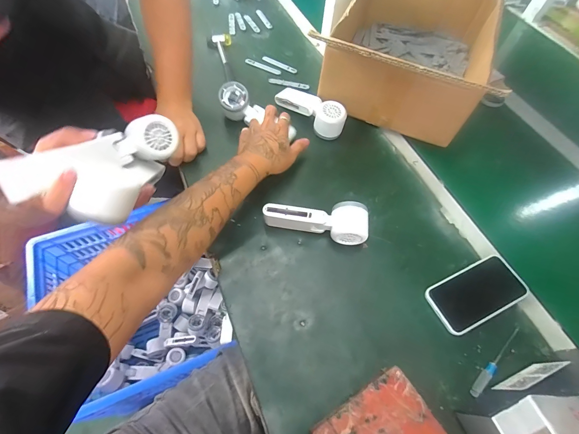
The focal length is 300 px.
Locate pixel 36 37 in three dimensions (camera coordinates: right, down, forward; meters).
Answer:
(-0.464, -0.330, 0.548)

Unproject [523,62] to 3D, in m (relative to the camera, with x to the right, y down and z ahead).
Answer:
(0.763, -0.505, 0.974)

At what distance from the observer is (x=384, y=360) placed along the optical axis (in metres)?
0.405

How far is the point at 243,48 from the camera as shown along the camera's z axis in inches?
29.57

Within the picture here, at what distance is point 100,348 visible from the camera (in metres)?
0.238

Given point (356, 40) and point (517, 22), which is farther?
point (517, 22)

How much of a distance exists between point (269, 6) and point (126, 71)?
45.8cm

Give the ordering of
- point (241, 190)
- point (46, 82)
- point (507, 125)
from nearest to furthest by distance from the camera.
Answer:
point (241, 190)
point (46, 82)
point (507, 125)

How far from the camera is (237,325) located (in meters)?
0.420

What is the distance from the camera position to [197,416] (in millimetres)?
489

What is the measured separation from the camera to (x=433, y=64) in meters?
0.681

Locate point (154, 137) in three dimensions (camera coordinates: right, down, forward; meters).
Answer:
(-0.176, -0.104, 0.390)

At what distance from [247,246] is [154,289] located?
0.190 m

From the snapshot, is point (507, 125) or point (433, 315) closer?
point (433, 315)

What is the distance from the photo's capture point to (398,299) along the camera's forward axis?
44.9cm

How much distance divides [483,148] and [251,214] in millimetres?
656

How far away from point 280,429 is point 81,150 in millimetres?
396

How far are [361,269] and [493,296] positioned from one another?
19.7cm

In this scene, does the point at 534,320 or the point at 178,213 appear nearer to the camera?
the point at 178,213

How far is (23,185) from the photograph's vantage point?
29.2cm

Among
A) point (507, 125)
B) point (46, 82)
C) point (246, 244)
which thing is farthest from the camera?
point (507, 125)

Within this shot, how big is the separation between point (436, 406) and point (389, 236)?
0.244m

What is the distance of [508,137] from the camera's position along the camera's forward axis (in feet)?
2.387
